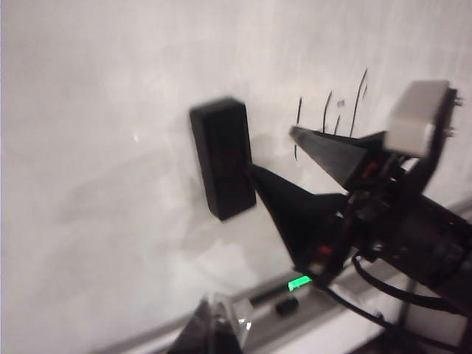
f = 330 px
From fingertips to the black eraser at (223, 158), what's the distance?
=> approx 25.4 cm
How long is a straight line from the fingertips to the whiteboard at (96, 110)?
=> 23.5 cm.
